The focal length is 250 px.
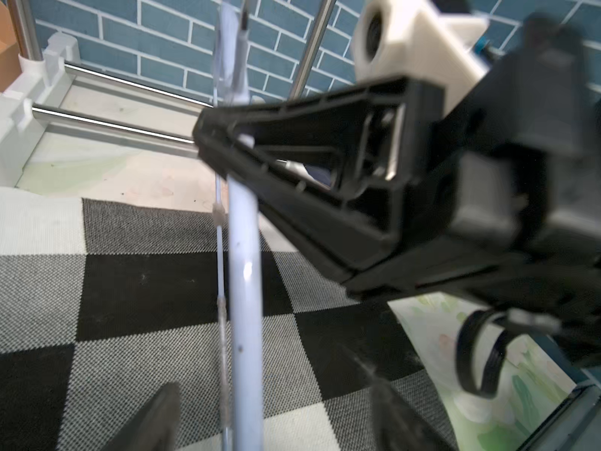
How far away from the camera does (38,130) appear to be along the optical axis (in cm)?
27.6

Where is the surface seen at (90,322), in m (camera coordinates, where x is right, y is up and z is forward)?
(-0.142, -0.061, 0.152)

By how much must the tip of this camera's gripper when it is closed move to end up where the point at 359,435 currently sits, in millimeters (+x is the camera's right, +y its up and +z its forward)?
(53, -90, 93)

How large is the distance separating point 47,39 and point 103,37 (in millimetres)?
91

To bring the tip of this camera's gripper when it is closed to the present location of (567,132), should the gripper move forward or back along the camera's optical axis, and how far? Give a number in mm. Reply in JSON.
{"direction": "back", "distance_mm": 32}

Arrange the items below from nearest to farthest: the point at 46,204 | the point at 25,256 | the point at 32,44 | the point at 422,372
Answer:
the point at 25,256 < the point at 46,204 < the point at 422,372 < the point at 32,44

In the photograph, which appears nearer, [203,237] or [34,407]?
[34,407]

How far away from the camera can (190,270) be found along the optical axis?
21.5cm

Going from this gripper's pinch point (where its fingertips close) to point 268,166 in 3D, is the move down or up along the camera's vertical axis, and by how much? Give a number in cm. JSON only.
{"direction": "up", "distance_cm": 7.3}

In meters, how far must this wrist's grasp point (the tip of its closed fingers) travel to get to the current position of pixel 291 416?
0.108

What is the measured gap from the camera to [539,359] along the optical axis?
0.414m

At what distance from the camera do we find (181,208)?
298 millimetres

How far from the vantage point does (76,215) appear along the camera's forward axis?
0.205 metres

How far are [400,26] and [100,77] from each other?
1.654 feet

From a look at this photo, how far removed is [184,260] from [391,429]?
0.199 metres

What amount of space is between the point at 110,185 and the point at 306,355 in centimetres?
27.7

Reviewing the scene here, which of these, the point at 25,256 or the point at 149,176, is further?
the point at 149,176

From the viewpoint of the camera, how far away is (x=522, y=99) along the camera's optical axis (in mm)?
62

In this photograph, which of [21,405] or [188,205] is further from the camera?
[188,205]

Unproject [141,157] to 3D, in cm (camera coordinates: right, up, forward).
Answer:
(-22.0, 8.6, 32.9)

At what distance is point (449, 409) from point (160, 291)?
0.304 metres

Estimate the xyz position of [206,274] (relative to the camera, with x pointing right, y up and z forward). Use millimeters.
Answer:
(-87, -43, 220)

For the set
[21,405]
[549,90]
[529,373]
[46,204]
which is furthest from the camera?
[529,373]

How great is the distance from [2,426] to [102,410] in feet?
0.141

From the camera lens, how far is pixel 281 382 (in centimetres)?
18.5

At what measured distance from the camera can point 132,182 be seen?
0.292 metres

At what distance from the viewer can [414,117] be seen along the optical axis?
0.265ft
